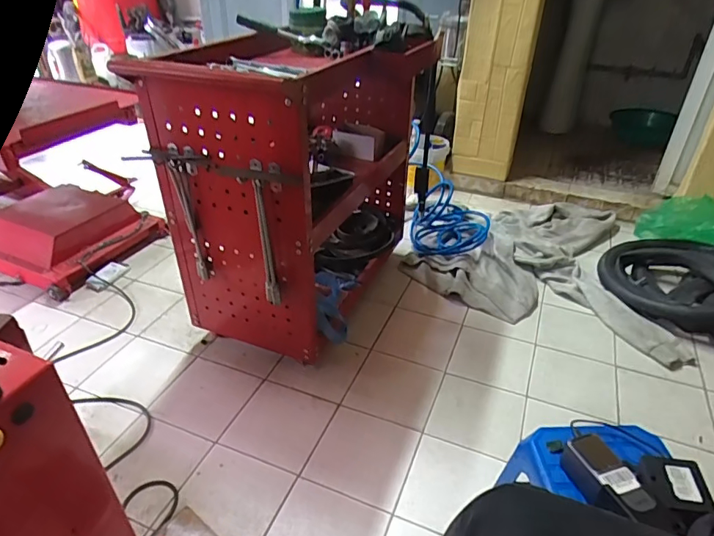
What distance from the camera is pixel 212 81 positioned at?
2.766ft

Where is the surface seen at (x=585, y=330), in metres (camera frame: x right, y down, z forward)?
(0.680, 0.185, 1.441)

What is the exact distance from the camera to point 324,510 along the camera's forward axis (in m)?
0.930

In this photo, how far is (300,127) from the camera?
0.856 metres

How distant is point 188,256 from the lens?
3.853ft

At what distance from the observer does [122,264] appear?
5.446 ft

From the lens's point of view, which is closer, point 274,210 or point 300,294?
point 274,210

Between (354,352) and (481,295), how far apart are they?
48.6 centimetres

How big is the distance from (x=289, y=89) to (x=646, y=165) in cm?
232.6

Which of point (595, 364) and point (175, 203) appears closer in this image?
point (175, 203)

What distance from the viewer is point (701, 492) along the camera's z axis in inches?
25.51

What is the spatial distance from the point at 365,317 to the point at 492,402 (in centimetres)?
44.8

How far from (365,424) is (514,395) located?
383mm

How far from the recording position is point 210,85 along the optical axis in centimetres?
85.4

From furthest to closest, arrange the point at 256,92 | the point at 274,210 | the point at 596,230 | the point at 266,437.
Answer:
the point at 596,230
the point at 266,437
the point at 274,210
the point at 256,92

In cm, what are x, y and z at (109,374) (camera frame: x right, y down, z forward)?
(-62.9, 27.0, 123.0)

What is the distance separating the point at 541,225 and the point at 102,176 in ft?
6.068

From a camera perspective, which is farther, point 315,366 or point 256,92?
point 315,366

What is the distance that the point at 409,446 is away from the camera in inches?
41.57

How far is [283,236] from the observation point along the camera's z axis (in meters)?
1.006

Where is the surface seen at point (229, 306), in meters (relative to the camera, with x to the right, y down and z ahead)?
(-0.314, 0.095, 1.188)

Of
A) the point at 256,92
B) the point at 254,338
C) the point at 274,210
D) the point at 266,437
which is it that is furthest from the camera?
the point at 254,338

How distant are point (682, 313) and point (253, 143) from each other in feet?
4.304
